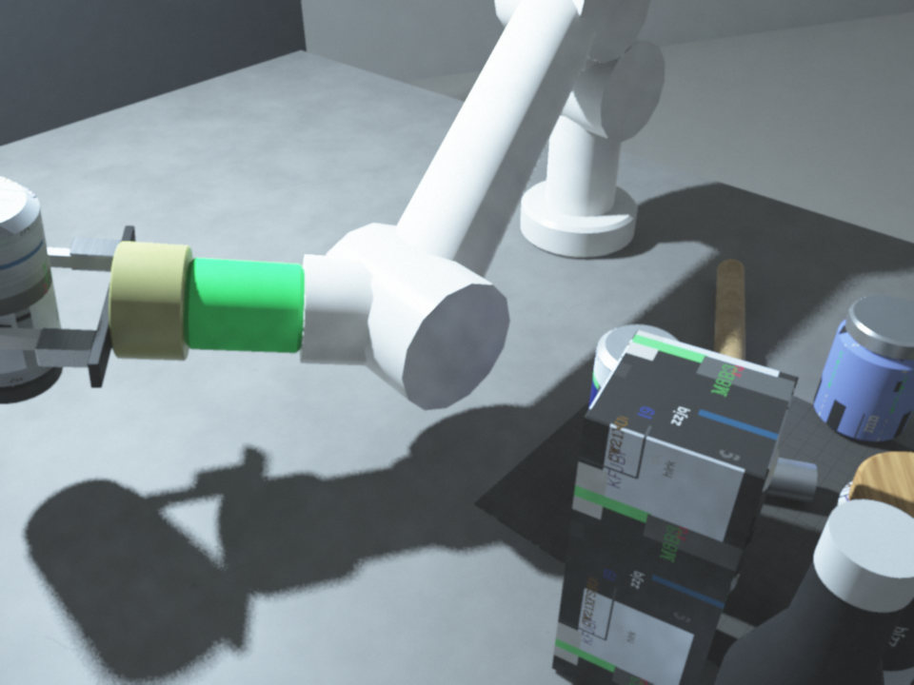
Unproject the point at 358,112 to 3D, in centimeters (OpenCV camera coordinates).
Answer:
(-13.6, -31.7, 112.2)

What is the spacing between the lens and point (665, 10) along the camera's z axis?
3359 mm

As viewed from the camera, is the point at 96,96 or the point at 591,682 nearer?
the point at 591,682

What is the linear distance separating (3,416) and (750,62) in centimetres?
329.0

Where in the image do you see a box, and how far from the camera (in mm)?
(664, 510), 351 mm

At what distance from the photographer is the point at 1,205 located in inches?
17.46

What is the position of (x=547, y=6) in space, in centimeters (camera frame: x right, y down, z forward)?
(7.1, -26.3, 63.6)

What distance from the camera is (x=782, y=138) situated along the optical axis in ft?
8.810

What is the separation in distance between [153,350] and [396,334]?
0.145 m

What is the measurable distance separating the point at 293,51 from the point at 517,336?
83.3 centimetres

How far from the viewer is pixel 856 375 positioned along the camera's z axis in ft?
1.893

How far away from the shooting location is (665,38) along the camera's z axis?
343.2cm

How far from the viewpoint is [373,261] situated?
0.516 m

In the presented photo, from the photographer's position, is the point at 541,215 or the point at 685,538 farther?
the point at 541,215

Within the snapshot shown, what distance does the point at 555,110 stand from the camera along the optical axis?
0.615 metres

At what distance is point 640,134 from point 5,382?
2.495m

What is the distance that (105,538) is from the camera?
1.762ft

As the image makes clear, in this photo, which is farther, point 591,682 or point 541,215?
point 541,215
